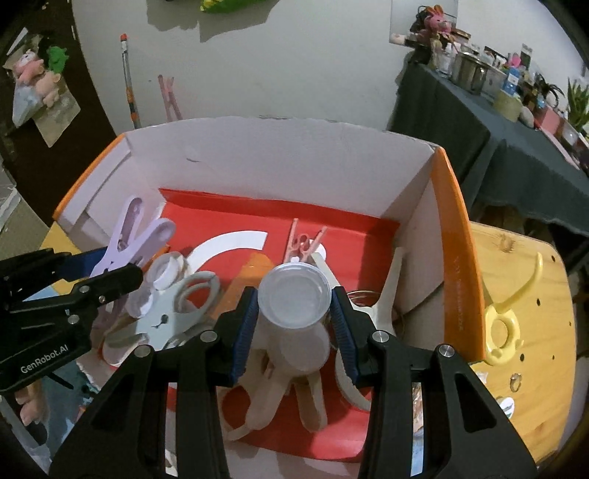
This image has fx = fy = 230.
> Tell me how far it is between the white cap at pixel (293, 297) and the surface at (304, 233).
10.4 centimeters.
> Which is the far one, the surface at (304, 233) or the cream clips at pixel (280, 372)?
The surface at (304, 233).
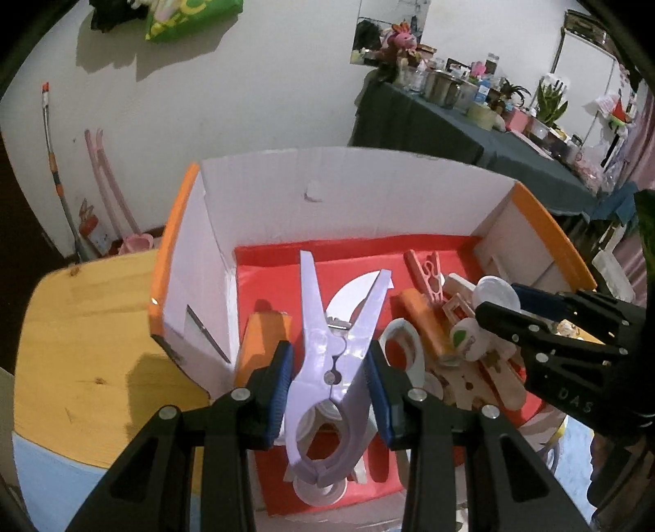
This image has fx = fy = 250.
> Tell me how far it is between the lilac clip at pixel (334, 348) and the surface at (326, 262).
12.5 centimeters.
> Which is the far one, the surface at (407, 262) or the lilac clip at pixel (334, 348)?
The surface at (407, 262).
